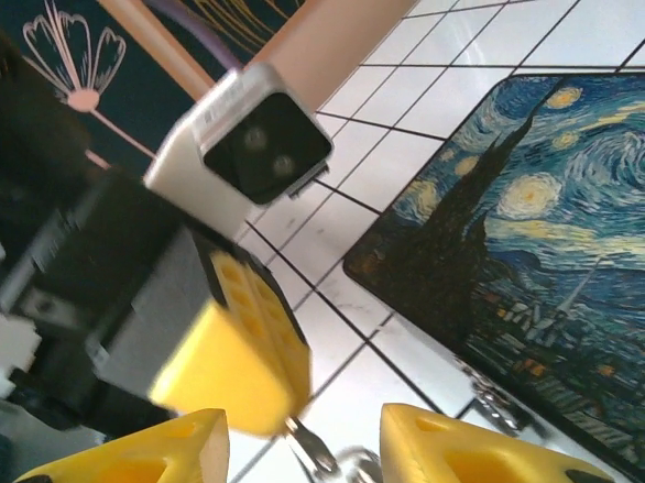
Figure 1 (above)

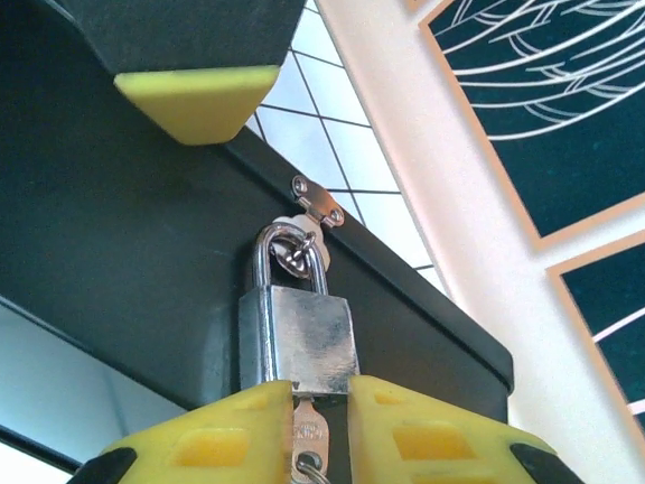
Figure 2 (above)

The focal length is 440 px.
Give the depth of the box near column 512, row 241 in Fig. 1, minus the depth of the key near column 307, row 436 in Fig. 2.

116 mm

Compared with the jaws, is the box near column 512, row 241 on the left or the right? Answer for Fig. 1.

Right

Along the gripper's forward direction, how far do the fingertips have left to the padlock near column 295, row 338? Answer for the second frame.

~17 mm

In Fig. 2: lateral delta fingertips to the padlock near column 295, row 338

5 mm left

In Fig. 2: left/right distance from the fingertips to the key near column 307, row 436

3 mm left

